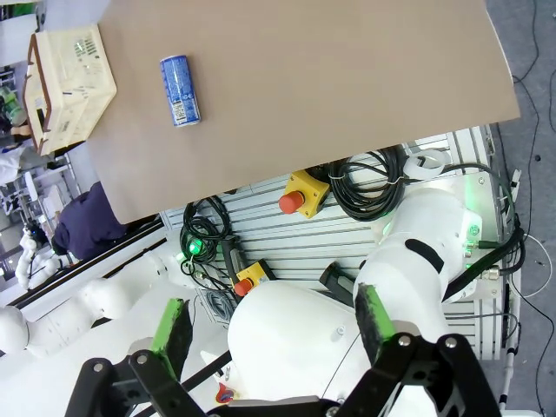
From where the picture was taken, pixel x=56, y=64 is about 0.607 m away.
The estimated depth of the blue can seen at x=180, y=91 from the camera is 0.531 m.
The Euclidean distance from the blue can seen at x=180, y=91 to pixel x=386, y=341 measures 0.552 m.
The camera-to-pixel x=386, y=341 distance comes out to 0.102 m.
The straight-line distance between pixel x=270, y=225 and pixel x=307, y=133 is 0.367 m.
